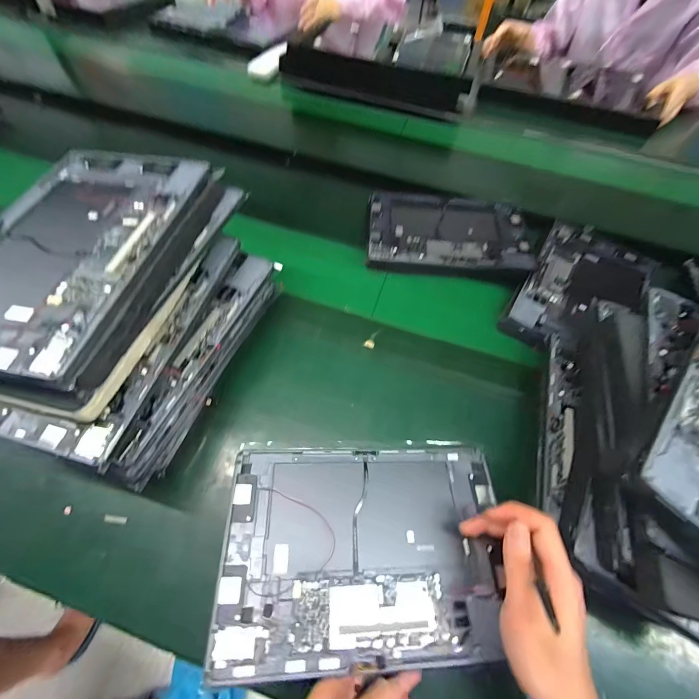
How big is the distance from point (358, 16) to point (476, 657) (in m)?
1.447

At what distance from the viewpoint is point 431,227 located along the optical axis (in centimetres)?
54.0

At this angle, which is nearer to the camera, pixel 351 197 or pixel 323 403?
pixel 323 403

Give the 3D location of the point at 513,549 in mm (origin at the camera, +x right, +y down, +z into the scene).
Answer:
(122, 148, 245)

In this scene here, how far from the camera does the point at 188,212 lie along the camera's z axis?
1.020 feet

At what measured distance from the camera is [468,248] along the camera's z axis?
20.12 inches

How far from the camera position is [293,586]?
0.892ft

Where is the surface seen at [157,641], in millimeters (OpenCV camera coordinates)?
(-172, 261, 296)

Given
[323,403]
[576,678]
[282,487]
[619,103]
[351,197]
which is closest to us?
[576,678]

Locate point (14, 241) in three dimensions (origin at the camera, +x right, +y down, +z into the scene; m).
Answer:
(-0.322, -0.104, 0.319)

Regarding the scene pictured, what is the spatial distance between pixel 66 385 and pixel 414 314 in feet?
1.283

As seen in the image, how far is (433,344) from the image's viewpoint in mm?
461

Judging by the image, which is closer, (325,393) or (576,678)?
(576,678)

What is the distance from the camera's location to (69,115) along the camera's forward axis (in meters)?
0.872

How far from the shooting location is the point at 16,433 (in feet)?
0.890

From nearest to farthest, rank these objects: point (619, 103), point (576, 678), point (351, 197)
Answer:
point (576, 678) → point (351, 197) → point (619, 103)

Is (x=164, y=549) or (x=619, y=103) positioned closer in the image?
(x=164, y=549)

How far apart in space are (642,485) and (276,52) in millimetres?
1075

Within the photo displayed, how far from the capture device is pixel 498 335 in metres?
0.457

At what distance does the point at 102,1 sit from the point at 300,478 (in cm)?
173.7

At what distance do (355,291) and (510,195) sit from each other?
84.5 centimetres

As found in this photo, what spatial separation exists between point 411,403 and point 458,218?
340mm

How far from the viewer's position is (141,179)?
0.339 m
